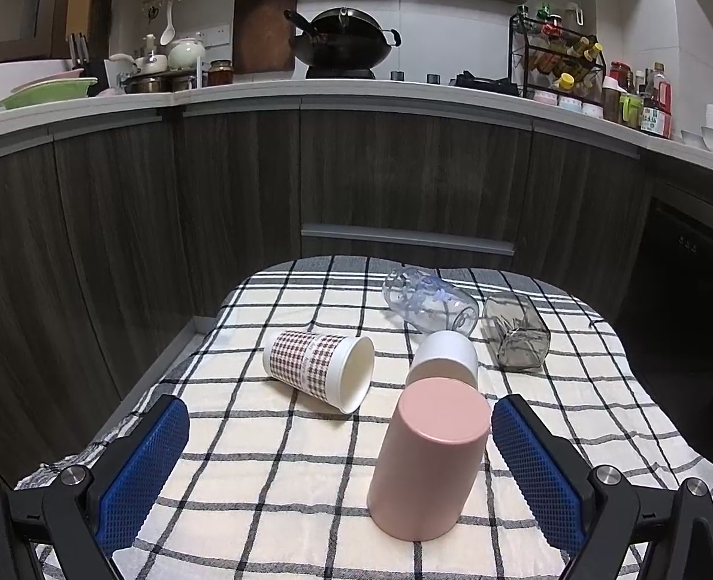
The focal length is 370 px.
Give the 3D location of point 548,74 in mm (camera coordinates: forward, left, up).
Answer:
(1071, -727, 803)

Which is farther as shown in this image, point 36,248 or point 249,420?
point 36,248

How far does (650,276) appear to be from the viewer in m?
0.768

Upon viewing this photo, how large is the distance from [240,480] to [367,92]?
2.650ft

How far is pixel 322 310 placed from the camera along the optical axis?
49.2 centimetres

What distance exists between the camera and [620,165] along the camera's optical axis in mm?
766

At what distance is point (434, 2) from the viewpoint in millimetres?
1066

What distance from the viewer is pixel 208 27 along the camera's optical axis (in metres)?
1.148

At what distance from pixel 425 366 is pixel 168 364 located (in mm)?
947

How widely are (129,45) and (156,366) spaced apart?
133.4cm

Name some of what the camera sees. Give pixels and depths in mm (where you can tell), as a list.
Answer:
- pink cup (425, 462): 182 mm
- checked paper cup (320, 369): 308 mm
- checked cloth (284, 486): 251 mm
- white cup (443, 357): 308 mm
- clear glass (428, 300)
- grey square glass (515, 330)

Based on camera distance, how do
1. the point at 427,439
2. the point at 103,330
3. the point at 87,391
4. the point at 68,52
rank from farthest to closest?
1. the point at 68,52
2. the point at 103,330
3. the point at 87,391
4. the point at 427,439

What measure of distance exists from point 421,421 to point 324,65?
1.093m

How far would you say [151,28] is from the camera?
1.075 metres

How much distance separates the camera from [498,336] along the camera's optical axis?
39.8cm

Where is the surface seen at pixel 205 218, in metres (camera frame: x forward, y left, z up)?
(0.987, 0.433, 0.207)

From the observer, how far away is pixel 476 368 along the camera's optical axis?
0.318 meters

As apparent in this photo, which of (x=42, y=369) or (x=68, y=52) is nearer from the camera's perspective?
(x=42, y=369)
